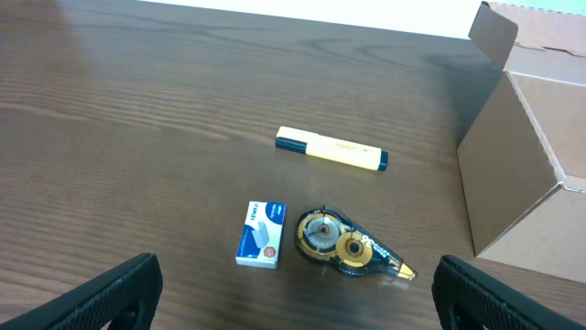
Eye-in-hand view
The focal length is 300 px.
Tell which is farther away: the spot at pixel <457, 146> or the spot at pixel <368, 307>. spot at pixel <457, 146>
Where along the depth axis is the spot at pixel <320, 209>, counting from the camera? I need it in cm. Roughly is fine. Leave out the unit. 26
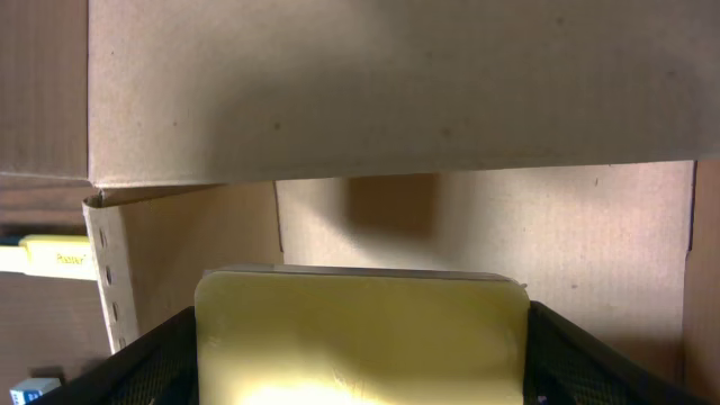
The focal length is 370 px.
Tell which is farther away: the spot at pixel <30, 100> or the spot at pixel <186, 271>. spot at pixel <186, 271>
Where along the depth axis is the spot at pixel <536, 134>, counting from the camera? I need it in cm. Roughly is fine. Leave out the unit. 7
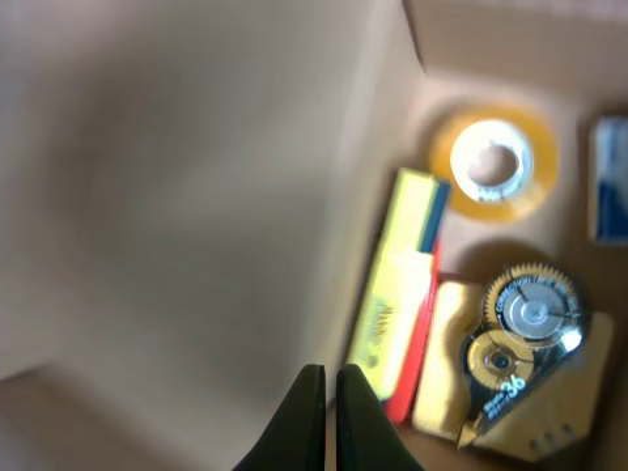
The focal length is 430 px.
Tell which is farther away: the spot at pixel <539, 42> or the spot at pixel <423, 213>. spot at pixel <423, 213>
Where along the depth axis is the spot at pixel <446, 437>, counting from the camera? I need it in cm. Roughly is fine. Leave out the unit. 22
